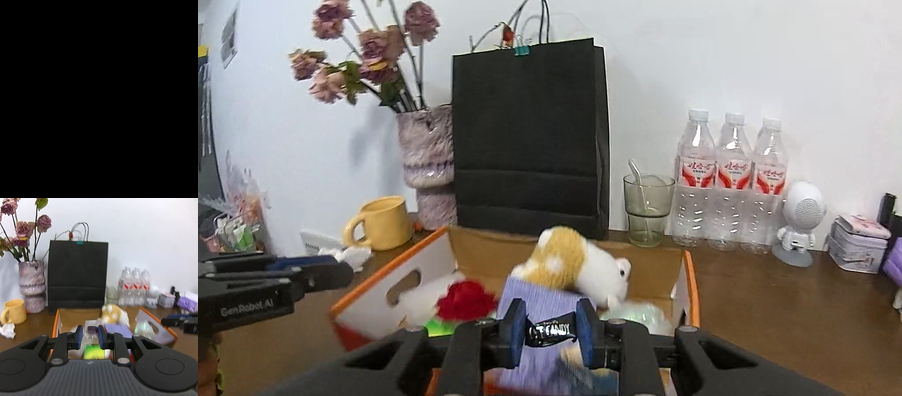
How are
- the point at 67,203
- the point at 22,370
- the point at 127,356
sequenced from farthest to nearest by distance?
the point at 67,203, the point at 127,356, the point at 22,370

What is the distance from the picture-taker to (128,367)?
55mm

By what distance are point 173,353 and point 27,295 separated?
0.543 m

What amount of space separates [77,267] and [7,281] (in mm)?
431

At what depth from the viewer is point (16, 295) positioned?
52.9 cm

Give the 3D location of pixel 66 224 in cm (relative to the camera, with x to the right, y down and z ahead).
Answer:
(-15.7, -37.2, 48.3)

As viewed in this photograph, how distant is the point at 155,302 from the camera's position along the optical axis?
2.255 feet

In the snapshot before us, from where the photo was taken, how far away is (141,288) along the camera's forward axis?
62.9 cm

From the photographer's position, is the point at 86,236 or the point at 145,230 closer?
the point at 86,236

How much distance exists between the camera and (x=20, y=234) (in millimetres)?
277

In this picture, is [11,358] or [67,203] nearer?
[11,358]

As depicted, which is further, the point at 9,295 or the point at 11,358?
the point at 9,295

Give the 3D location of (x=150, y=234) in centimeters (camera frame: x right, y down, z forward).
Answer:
(33.5, -39.5, 59.0)

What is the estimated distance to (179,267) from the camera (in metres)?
0.715

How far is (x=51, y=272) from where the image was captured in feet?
1.438

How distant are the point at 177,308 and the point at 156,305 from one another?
19.6 centimetres

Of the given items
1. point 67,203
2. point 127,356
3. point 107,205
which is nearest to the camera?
point 127,356

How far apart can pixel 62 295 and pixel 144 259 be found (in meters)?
0.519

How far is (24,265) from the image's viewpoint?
0.388 m

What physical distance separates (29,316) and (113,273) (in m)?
0.488

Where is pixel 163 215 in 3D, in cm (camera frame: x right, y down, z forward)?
(47.9, -58.0, 56.0)

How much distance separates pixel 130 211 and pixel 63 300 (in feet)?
2.077

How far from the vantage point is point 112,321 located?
36.2 centimetres
